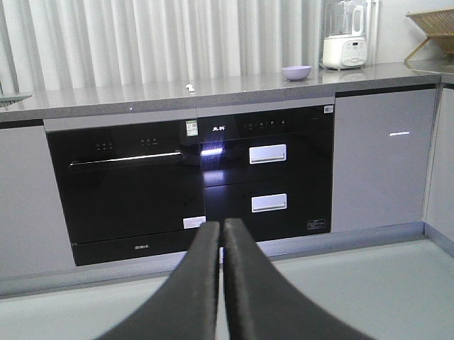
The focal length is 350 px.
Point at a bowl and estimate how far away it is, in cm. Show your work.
Pixel: (292, 72)
Opposite edges: (283, 73), (309, 73)
Apparent size = 309 - 283 = 26 px
True size: about 11.2 cm
Distance from the camera = focal length * true size / apparent size = 350 * 11.2 / 26 = 150.8 cm
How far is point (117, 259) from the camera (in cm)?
155.7
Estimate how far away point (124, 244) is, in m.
1.537
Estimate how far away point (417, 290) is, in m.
1.418
